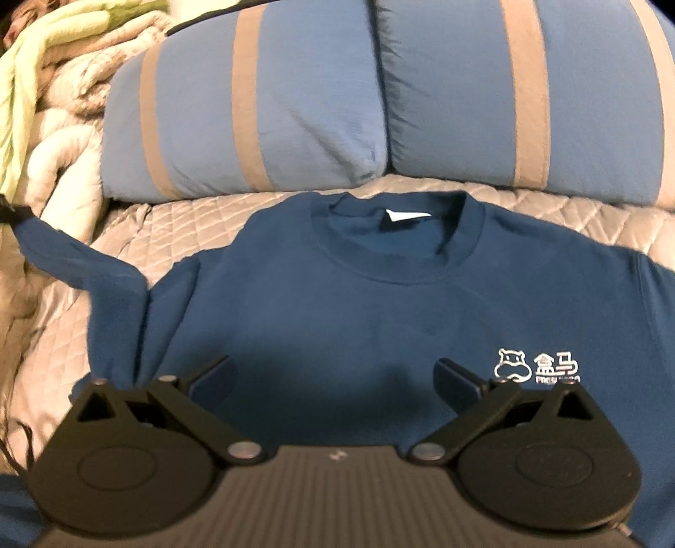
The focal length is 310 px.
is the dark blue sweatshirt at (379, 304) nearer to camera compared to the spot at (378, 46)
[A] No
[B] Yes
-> [B] Yes
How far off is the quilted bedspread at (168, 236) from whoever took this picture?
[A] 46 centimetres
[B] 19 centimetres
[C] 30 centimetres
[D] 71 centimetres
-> [A] 46 centimetres
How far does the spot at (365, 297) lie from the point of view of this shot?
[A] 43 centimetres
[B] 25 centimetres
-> [B] 25 centimetres
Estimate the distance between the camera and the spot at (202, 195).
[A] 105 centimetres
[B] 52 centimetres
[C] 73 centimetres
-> [B] 52 centimetres
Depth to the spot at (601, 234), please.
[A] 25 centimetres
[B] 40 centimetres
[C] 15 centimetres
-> [A] 25 centimetres
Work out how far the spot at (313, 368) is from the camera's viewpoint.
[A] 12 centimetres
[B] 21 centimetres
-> [B] 21 centimetres
